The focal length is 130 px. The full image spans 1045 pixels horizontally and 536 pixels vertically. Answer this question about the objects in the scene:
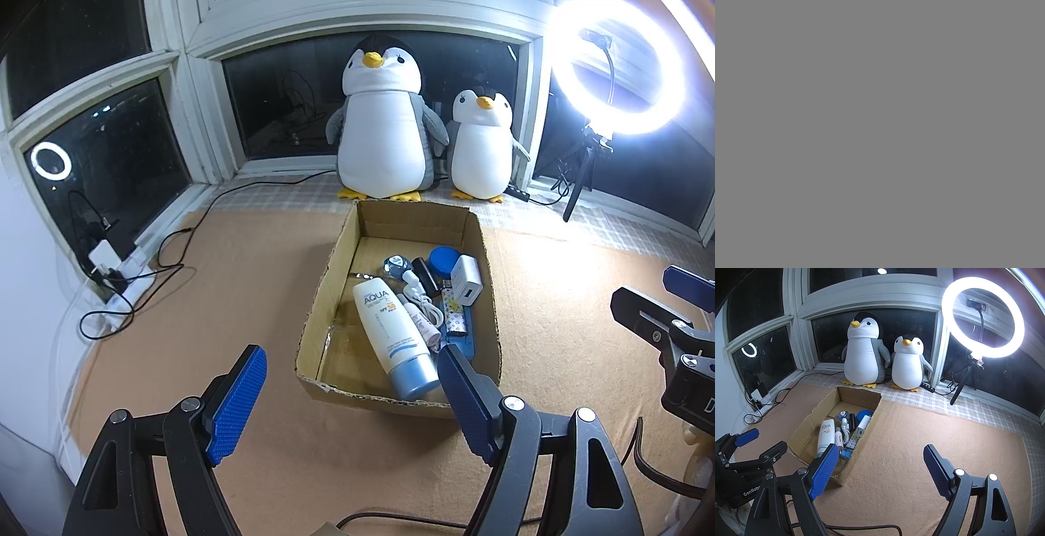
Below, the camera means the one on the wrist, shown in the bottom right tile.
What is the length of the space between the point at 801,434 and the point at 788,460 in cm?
9.3

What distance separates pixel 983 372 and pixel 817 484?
65.6 cm

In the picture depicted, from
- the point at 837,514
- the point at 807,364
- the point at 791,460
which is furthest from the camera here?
the point at 807,364

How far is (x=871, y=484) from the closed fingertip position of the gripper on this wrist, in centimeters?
17.6

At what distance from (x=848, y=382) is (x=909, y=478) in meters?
0.451

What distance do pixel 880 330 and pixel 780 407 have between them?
530 mm

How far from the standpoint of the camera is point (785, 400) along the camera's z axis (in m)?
0.477

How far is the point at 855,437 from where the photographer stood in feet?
1.032

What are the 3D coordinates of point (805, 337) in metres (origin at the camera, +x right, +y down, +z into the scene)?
(-0.435, -0.426, 0.552)

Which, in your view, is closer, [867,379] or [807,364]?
[867,379]

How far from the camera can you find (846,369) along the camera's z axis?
1.638 feet

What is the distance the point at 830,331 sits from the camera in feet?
1.797

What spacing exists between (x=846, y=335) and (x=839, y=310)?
140 millimetres

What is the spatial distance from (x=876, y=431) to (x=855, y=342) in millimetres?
325

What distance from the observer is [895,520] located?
187 millimetres

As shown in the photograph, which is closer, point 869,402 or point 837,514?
point 837,514

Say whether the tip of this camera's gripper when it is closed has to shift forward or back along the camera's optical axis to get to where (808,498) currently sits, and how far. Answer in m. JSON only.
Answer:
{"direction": "back", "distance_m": 0.081}

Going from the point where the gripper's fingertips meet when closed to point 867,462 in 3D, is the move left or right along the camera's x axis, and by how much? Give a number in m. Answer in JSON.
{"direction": "left", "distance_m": 0.033}

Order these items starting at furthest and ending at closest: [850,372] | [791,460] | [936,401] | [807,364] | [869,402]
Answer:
[807,364] → [850,372] → [936,401] → [869,402] → [791,460]

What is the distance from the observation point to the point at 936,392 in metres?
0.488

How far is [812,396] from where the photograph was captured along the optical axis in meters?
0.486

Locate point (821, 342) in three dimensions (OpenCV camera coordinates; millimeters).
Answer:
(-349, -405, 611)

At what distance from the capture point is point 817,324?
52.6cm

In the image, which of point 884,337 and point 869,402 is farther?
point 884,337

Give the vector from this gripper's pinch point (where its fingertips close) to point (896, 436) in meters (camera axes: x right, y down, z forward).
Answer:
(0.042, 0.034, 0.213)

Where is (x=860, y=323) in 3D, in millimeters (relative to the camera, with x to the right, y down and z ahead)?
(-74, -314, 374)

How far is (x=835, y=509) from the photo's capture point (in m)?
0.202
